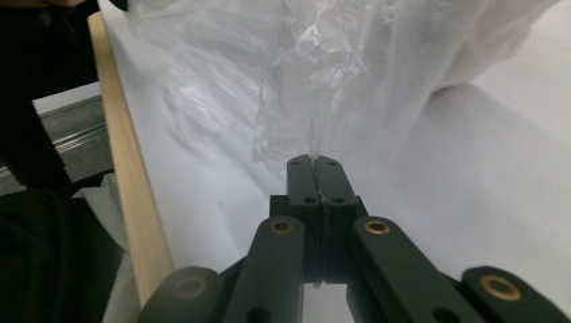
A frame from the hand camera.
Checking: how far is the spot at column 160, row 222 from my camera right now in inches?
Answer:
7.4 inches
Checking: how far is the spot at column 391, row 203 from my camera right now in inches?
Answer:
7.1 inches
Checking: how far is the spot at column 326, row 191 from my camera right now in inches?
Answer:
3.4 inches
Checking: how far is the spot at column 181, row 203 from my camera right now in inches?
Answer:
7.6 inches
